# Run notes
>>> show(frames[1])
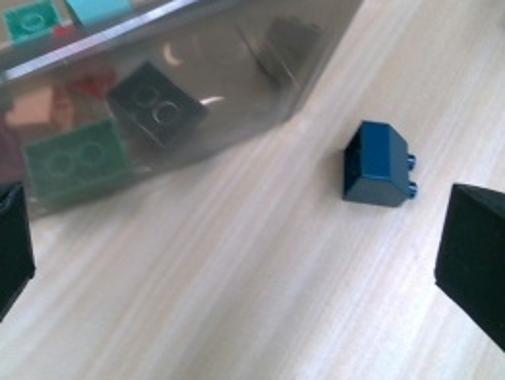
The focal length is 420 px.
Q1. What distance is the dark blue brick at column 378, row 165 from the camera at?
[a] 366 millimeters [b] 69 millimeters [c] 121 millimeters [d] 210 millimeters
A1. d

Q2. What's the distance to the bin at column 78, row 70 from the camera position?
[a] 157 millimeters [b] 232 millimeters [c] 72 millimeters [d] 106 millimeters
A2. d

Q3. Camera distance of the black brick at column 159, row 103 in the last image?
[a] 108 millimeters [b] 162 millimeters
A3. b

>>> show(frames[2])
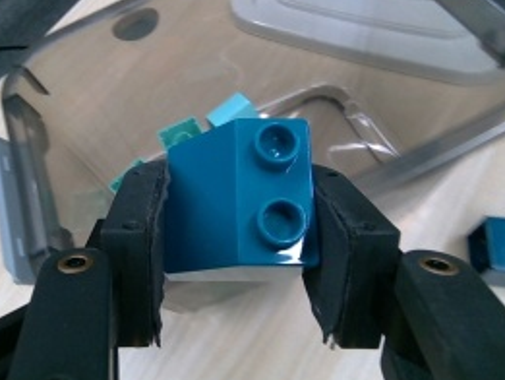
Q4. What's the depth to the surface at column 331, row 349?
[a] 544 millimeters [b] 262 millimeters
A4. b

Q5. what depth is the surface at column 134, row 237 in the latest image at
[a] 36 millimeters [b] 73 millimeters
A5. b

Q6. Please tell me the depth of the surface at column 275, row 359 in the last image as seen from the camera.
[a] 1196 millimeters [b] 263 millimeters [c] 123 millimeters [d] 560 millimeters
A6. b

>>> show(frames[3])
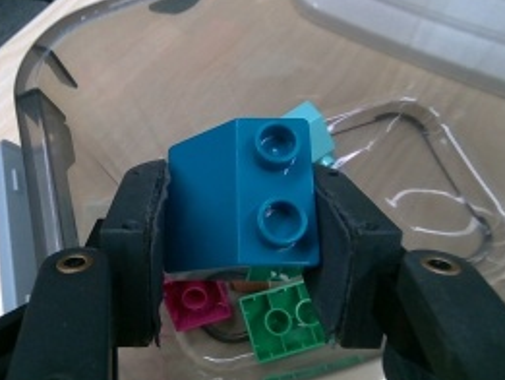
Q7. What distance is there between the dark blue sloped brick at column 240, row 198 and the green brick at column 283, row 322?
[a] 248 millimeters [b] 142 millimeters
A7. b

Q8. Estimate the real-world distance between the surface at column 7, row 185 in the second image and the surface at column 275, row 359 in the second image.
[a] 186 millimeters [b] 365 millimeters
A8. a

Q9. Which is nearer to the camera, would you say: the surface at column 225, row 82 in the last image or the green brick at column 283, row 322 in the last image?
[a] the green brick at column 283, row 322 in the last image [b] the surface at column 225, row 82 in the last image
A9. a

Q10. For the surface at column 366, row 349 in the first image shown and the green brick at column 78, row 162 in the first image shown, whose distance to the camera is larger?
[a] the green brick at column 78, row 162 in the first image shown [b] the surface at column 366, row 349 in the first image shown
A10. b

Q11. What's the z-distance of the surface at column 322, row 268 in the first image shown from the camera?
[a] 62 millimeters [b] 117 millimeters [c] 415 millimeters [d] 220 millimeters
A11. d

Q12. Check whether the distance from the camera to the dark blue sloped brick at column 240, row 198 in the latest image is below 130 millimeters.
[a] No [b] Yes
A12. b

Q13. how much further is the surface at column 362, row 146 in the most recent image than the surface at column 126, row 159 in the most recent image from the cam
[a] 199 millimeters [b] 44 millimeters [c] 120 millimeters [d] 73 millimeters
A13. b

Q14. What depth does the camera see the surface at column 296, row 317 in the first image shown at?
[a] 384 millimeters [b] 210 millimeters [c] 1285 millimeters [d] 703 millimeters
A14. b

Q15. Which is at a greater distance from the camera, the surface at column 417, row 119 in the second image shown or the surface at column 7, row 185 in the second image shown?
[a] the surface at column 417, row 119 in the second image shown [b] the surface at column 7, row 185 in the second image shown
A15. a

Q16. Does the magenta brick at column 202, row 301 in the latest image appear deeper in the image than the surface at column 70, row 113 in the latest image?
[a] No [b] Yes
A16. b

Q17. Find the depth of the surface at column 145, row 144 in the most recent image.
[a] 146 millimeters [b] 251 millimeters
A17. b

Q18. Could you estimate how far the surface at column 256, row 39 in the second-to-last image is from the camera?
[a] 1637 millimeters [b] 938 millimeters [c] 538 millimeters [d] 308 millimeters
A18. d

